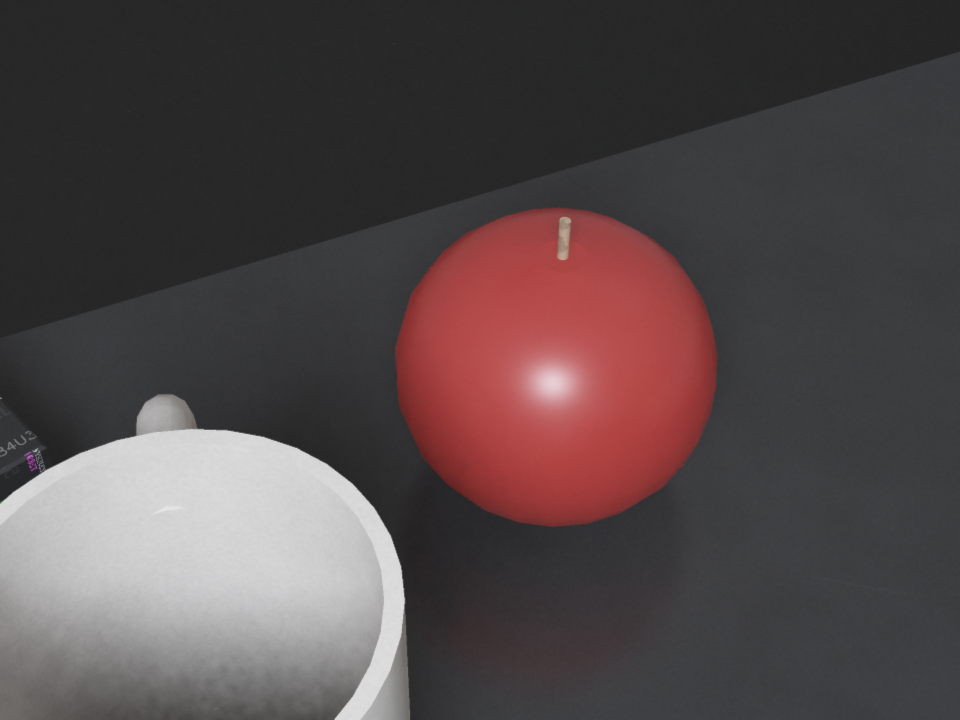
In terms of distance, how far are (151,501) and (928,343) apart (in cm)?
23.8

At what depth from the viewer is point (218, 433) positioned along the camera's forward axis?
0.24 meters

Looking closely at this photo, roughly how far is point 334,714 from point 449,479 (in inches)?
2.62

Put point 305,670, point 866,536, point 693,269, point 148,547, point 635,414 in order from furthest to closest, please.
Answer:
point 693,269 → point 866,536 → point 635,414 → point 305,670 → point 148,547

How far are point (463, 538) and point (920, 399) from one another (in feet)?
0.42

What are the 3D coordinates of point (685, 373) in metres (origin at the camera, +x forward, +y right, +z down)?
(0.316, 0.045, 0.003)

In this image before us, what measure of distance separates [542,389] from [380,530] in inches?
3.54

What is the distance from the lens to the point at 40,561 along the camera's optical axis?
23.5cm

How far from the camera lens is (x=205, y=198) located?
156.3 centimetres

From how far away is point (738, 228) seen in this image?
43.1cm

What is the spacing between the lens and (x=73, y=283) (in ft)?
4.82

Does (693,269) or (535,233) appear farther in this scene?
(693,269)

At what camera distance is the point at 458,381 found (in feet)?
1.02

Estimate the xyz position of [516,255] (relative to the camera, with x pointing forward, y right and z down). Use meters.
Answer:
(0.319, 0.008, -0.023)

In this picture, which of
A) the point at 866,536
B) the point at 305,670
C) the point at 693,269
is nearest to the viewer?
the point at 305,670

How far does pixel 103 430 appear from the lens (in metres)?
0.37

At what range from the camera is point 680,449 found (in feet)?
1.06

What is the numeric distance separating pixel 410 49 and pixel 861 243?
1.40 metres

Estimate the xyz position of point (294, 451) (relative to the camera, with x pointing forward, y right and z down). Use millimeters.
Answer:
(233, -30, 15)

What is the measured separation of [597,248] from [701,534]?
79 mm

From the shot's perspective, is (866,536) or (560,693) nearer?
(560,693)

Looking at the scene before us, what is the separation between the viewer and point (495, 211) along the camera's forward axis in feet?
1.43

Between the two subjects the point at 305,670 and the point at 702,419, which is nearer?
the point at 305,670
